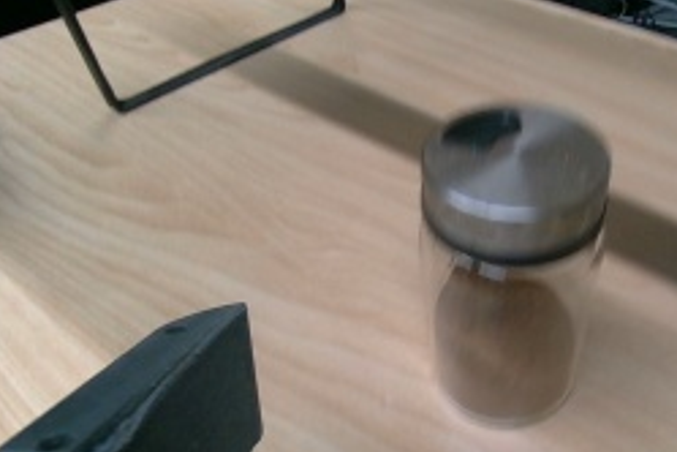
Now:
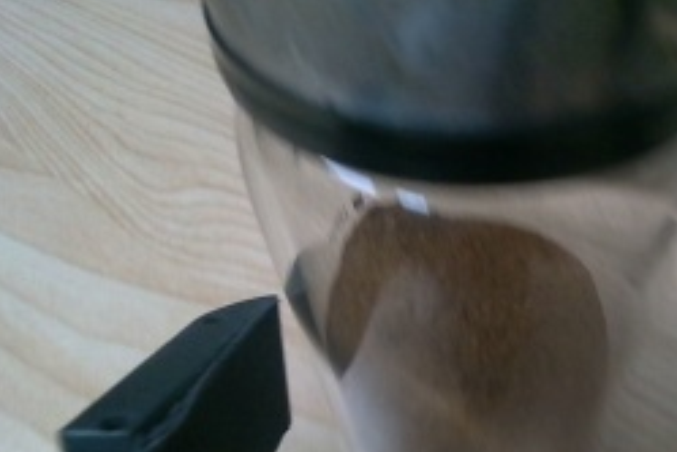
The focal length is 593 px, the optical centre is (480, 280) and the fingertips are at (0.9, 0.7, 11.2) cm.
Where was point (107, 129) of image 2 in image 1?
[273, 211]
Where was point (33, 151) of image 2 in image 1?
[233, 225]
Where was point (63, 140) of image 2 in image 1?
[249, 218]
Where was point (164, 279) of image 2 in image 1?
[324, 303]
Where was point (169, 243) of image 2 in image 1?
[324, 283]
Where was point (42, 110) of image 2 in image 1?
[231, 198]
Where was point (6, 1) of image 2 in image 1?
[191, 121]
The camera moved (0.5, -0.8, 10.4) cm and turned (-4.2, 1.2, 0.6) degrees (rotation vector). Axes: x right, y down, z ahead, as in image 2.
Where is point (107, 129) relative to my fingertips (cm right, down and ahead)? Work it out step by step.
Same point in image 1: (273, 211)
Lens distortion: small
With the camera's turn undone = (273, 211) rotated by (4.2, -1.2, -0.6) degrees = (256, 168)
Parallax in x = 256 - 107 = 149 px
Pixels from centre = 256 - 480 = -224 px
Depth = (focal length * move right - pixels from centre * move ahead) / parallax = (593 * 0.5 - (-224) * 10.4) / 149 = (296.5 - (-2329.6)) / 149 = 2626.1 / 149 = 17.6 cm
Right of the camera = (x - centre x) * depth / focal length = (107 - 480) * 17.6 / 593 = -11.1 cm
Down from the camera = (y - centre y) * depth / focal length = (129 - 280) * 17.6 / 593 = -4.5 cm
Offset = (right, down, depth) - fingertips = (-11.1, -4.5, 17.6) - (0.9, 0.7, 11.2) = (-12.0, -5.2, 6.4) cm
Between the fingers? no
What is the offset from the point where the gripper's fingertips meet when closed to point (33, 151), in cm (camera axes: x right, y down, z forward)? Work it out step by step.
Same point in image 1: (233, 225)
Lens distortion: small
With the camera's turn undone = (233, 225) rotated by (4.2, -1.2, -0.6) degrees = (215, 183)
Parallax in x = 215 - 33 = 182 px
Pixels from centre = 215 - 480 = -265 px
Depth = (focal length * move right - pixels from centre * move ahead) / parallax = (593 * 0.5 - (-265) * 10.4) / 182 = (296.5 - (-2756)) / 182 = 3052.5 / 182 = 16.8 cm
Right of the camera = (x - centre x) * depth / focal length = (33 - 480) * 16.8 / 593 = -12.7 cm
Down from the camera = (y - centre y) * depth / focal length = (151 - 280) * 16.8 / 593 = -3.7 cm
Offset = (right, down, depth) - fingertips = (-12.7, -3.7, 16.8) - (0.9, 0.7, 11.2) = (-13.6, -4.4, 5.6) cm
Between the fingers? no
